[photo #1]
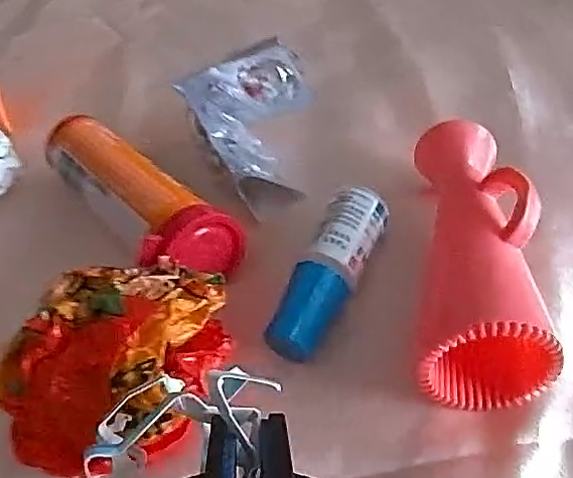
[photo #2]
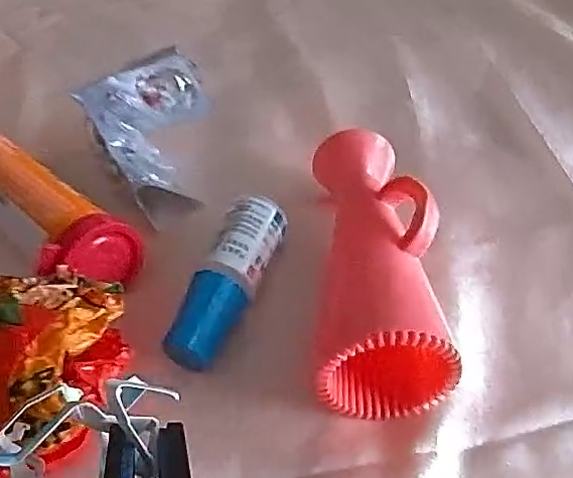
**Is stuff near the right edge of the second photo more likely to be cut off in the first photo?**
Yes.

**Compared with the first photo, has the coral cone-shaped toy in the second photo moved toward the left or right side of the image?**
Left.

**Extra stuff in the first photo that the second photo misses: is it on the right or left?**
Left.

